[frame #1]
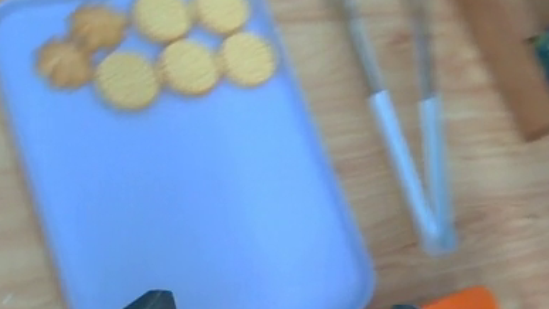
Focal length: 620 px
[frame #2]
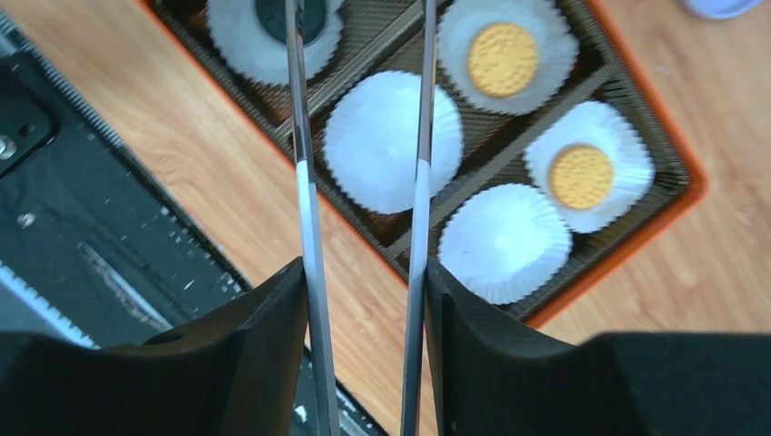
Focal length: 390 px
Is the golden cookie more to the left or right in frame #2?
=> Right
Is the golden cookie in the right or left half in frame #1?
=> Left
